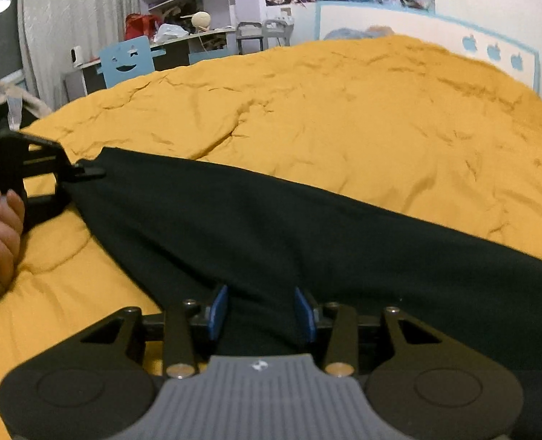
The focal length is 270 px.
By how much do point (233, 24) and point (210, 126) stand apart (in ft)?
5.674

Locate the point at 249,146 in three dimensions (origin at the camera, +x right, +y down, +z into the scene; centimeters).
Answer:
(-2.4, -8.5, 30.8)

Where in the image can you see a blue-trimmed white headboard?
(495, 51)

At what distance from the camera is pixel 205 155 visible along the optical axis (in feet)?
0.999

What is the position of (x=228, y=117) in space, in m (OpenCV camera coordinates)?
(-0.064, -0.158, 0.393)

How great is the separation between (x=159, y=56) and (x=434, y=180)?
7.592 ft

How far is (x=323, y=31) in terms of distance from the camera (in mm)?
1589

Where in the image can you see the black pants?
[264, 220]

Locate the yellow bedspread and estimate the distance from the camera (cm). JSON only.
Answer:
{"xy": [336, 112], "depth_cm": 41.6}

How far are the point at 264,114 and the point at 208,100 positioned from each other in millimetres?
142

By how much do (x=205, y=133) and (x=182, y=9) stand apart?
8.669ft

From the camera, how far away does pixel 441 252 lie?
15.4 centimetres

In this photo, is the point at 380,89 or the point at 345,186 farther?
the point at 380,89

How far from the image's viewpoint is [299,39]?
1725mm

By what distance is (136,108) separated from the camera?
0.472m

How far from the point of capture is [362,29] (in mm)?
1432

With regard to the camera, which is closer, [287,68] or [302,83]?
[302,83]

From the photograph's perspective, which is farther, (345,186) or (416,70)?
(416,70)

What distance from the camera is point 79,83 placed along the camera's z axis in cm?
152.9

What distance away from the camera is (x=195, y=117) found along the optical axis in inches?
15.77
